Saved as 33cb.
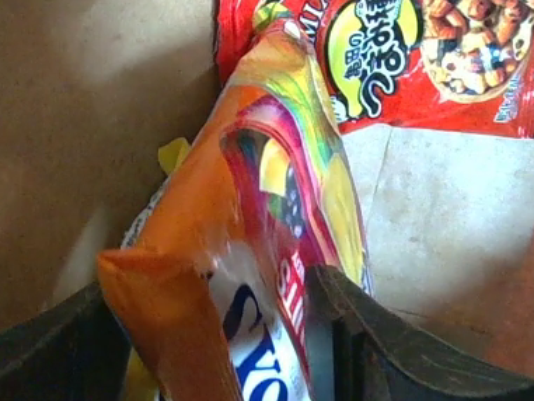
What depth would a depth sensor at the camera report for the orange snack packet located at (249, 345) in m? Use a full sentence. The range from the camera to the orange snack packet located at (249, 345) is 0.123 m.
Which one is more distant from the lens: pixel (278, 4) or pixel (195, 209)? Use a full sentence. Between pixel (278, 4) and pixel (195, 209), the object deeper in the scene is pixel (278, 4).
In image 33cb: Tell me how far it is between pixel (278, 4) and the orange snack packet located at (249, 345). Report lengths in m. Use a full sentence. Pixel (278, 4) and the orange snack packet located at (249, 345) sit about 0.121 m from each other.
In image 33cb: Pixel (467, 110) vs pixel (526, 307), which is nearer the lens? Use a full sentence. Weighing pixel (467, 110) against pixel (526, 307) for camera distance, the nearer is pixel (467, 110).
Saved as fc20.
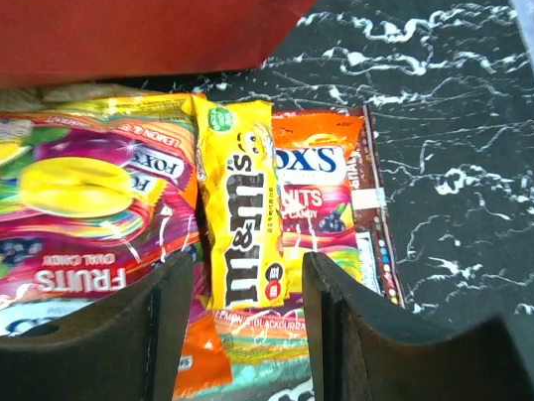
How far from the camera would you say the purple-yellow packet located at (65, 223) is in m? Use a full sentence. The camera sees the purple-yellow packet located at (65, 223) at a depth of 0.187 m.
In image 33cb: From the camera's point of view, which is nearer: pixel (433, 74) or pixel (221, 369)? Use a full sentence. The nearer to the camera, of pixel (433, 74) and pixel (221, 369), is pixel (221, 369).
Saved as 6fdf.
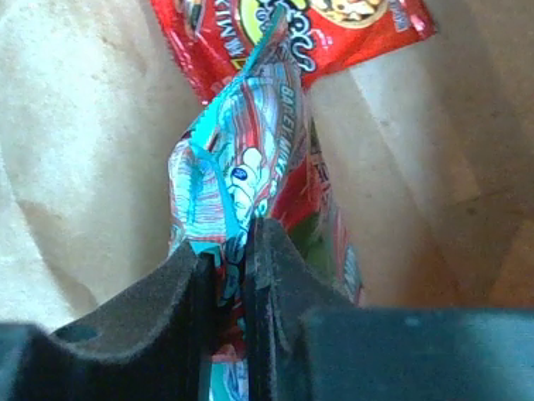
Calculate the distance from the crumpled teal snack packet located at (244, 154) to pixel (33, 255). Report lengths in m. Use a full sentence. Between the crumpled teal snack packet located at (244, 154) and pixel (33, 255), the distance is 0.158 m.
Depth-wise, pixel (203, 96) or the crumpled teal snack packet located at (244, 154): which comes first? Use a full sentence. Of the crumpled teal snack packet located at (244, 154) and pixel (203, 96), the one nearer the lens is the crumpled teal snack packet located at (244, 154).
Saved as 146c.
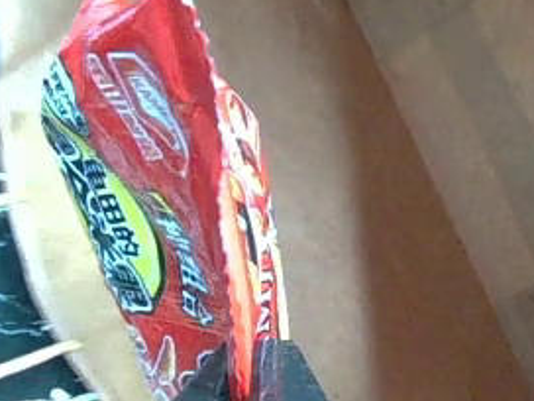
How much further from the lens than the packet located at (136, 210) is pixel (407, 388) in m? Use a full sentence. Pixel (407, 388) sits deeper in the scene than the packet located at (136, 210), by 0.258 m.
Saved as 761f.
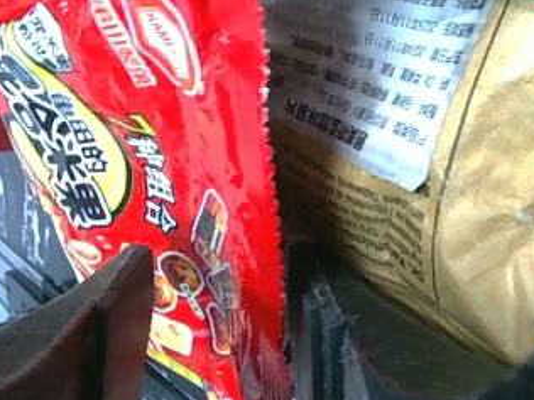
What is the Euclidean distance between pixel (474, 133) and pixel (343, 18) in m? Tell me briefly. Going straight from pixel (474, 133) to pixel (343, 18) covers 0.035 m.
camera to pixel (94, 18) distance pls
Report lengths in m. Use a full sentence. The estimated depth of pixel (94, 18) from the camera is 0.116 m.
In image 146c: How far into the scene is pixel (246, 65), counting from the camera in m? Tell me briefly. Pixel (246, 65) lies at roughly 0.460 m from the camera.
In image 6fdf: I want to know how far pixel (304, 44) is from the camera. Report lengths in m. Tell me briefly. The distance from the camera to pixel (304, 44) is 0.269 m.
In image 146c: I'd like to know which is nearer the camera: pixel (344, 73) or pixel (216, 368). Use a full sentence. In the comparison between pixel (344, 73) and pixel (216, 368), the closer to the camera is pixel (216, 368).
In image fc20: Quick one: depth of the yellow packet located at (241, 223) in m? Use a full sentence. Measured from the camera, the yellow packet located at (241, 223) is 0.209 m away.
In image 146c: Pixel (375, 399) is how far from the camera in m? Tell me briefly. From the lens, pixel (375, 399) is about 0.406 m away.
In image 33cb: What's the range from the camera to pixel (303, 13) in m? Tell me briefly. The camera sees pixel (303, 13) at a depth of 0.196 m.
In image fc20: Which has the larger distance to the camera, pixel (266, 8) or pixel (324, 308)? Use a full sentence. In terms of distance to the camera, between pixel (266, 8) and pixel (324, 308) the larger belongs to pixel (266, 8).
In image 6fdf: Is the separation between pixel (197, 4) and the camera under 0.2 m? no
